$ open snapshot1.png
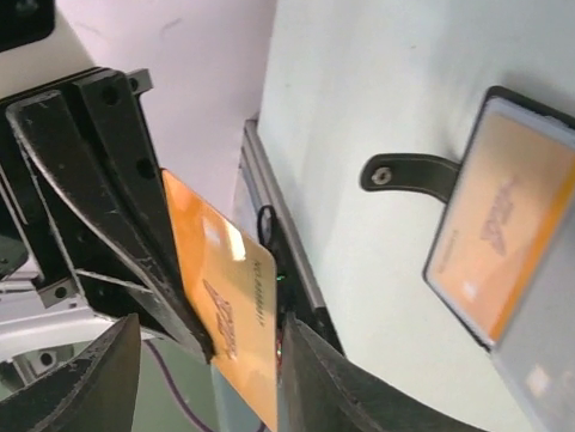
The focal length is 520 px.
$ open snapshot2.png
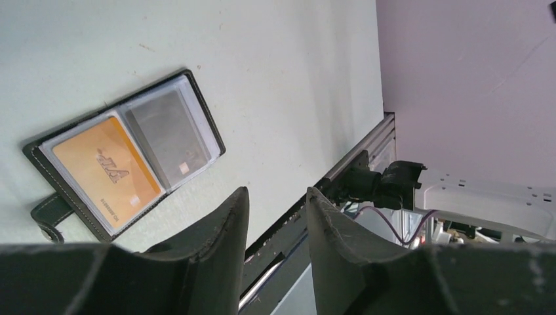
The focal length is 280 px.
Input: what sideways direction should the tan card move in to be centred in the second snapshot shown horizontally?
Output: right
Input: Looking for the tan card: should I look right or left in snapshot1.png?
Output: right
